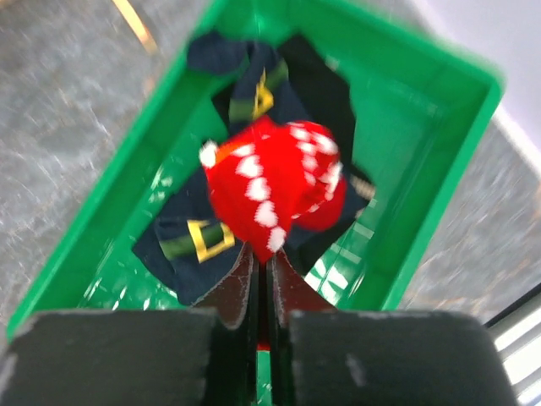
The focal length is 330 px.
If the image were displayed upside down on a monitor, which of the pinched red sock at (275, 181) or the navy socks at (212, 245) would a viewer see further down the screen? The pinched red sock.
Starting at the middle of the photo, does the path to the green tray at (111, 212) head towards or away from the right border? Away from.
